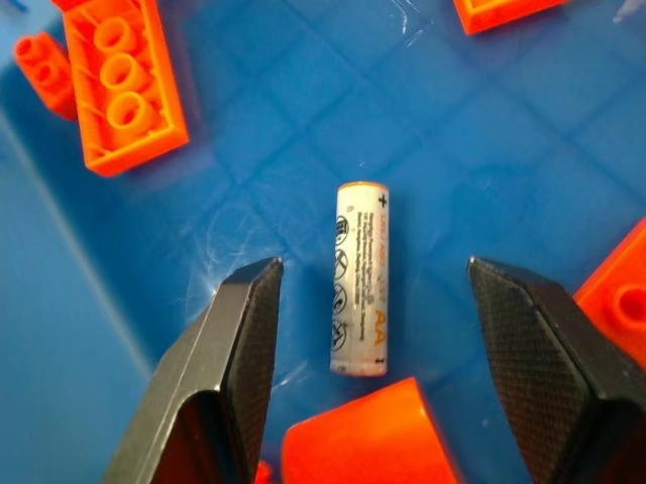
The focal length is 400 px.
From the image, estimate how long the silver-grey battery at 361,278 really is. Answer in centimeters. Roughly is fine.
approx. 5 cm
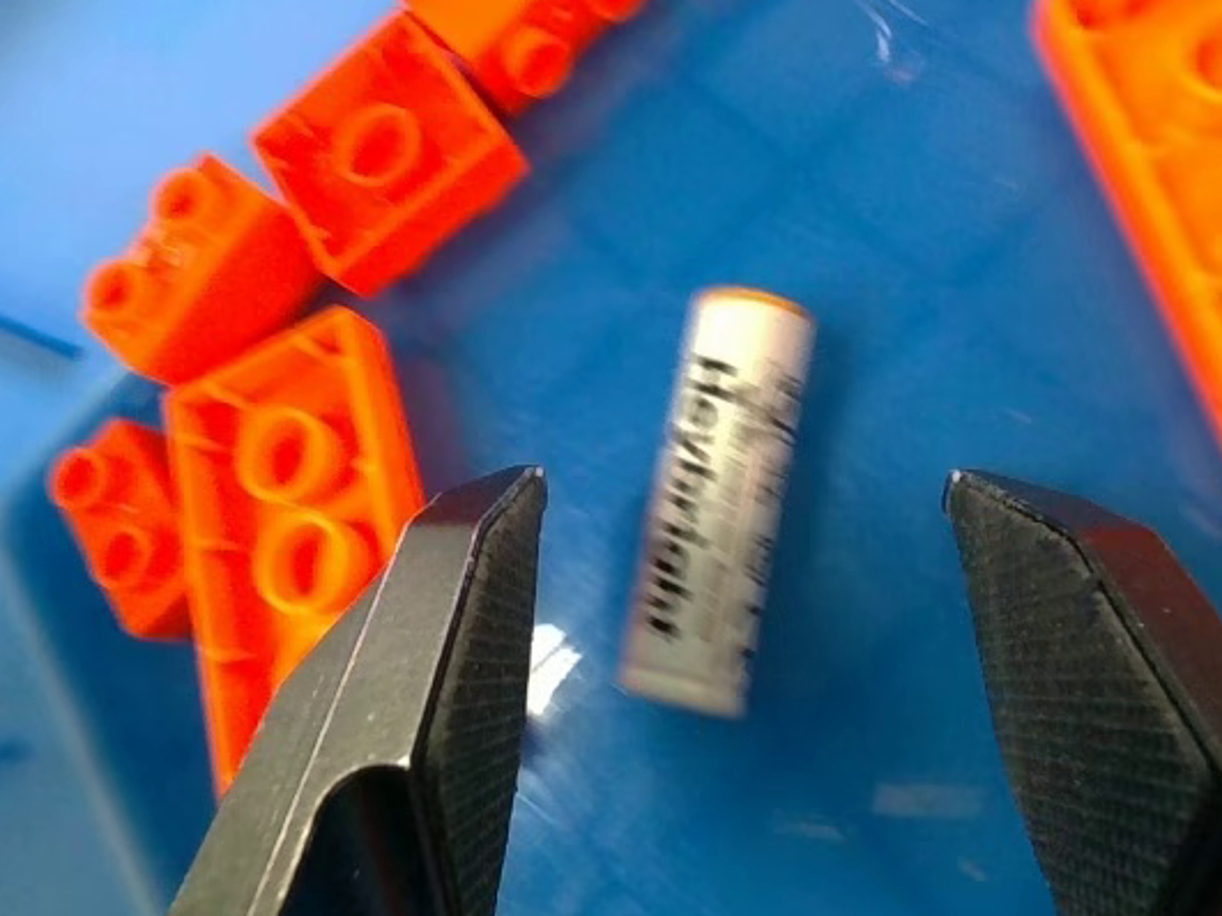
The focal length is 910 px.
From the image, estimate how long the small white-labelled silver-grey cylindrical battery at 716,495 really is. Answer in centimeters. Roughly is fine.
approx. 5 cm
